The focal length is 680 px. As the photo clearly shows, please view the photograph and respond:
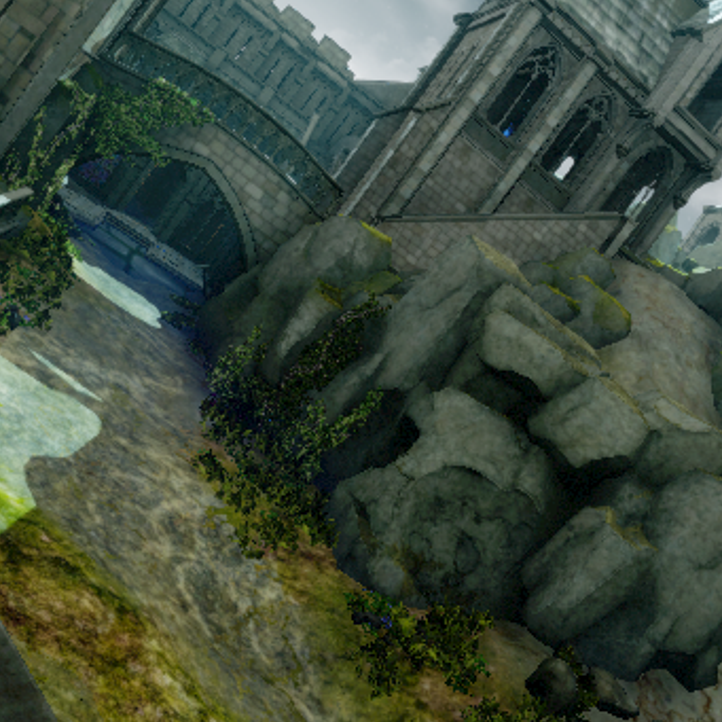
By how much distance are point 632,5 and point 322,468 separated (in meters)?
23.8

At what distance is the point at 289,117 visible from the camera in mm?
39228

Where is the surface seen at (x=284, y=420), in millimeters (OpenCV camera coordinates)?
(-2205, 1555, 20041)

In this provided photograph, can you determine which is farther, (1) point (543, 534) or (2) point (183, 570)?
(1) point (543, 534)

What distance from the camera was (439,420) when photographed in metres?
16.2

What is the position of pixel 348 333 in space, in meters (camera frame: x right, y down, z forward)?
(-0.38, -0.92, 19.96)

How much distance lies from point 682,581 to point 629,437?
2.84 m

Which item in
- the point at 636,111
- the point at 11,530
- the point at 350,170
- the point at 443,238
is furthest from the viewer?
the point at 350,170

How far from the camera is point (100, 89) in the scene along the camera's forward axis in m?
20.0

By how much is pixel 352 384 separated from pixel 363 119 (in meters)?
29.5

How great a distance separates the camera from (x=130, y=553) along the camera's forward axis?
11.4 metres

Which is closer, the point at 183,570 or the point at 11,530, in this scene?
the point at 11,530

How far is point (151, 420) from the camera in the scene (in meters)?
16.4

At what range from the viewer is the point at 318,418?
63.0 feet

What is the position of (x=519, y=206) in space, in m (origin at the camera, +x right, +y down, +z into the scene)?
(6.68, -6.60, 27.94)

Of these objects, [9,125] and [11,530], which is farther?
[9,125]

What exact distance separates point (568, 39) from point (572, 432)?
18.3m

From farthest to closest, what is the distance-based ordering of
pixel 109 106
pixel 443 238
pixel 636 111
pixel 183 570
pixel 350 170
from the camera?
1. pixel 350 170
2. pixel 636 111
3. pixel 443 238
4. pixel 109 106
5. pixel 183 570

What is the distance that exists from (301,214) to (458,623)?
1406 centimetres

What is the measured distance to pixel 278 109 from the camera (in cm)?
3895

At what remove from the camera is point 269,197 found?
2269cm

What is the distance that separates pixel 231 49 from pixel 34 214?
2585cm

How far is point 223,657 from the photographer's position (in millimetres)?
11060
